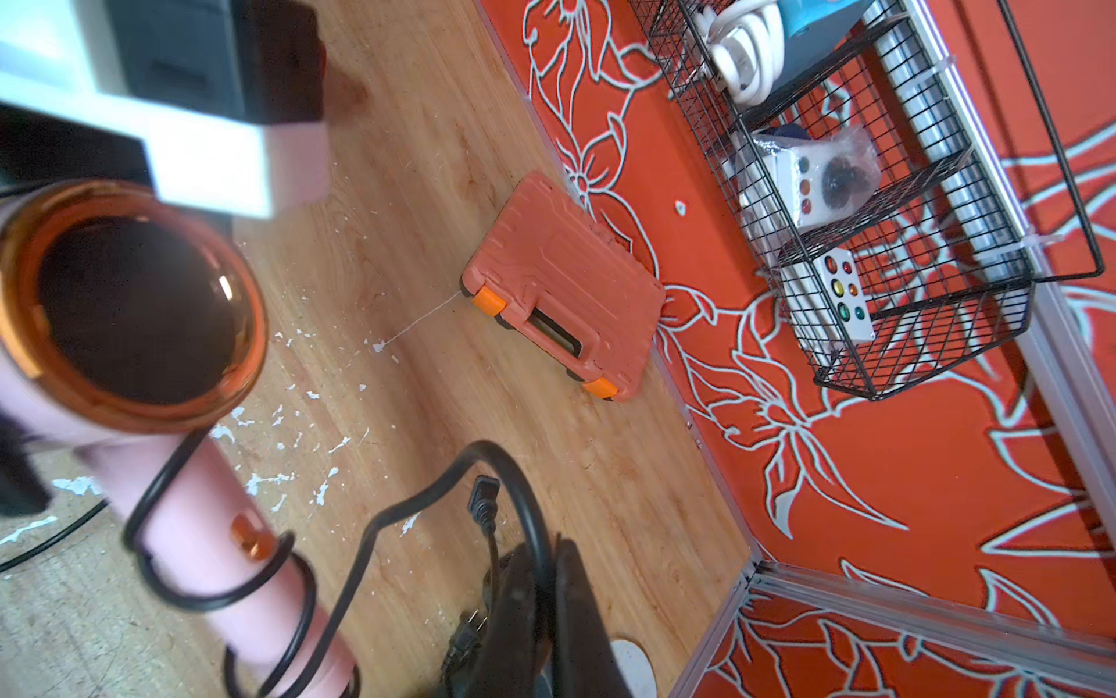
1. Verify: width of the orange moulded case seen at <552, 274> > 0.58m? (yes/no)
no
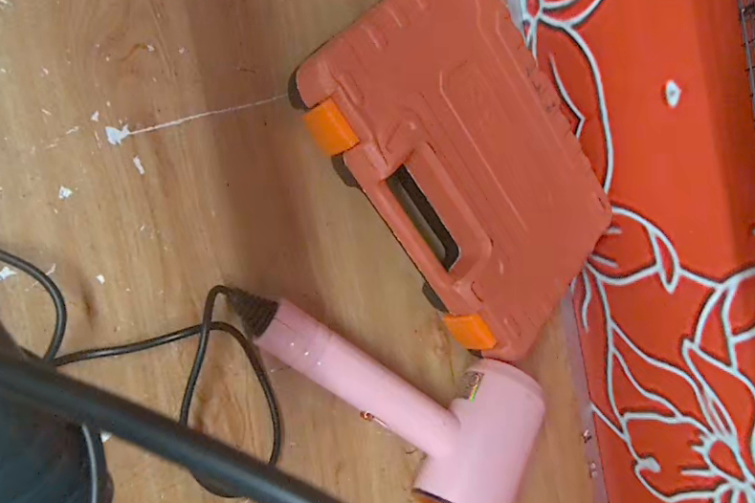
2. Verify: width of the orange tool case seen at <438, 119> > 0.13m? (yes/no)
yes
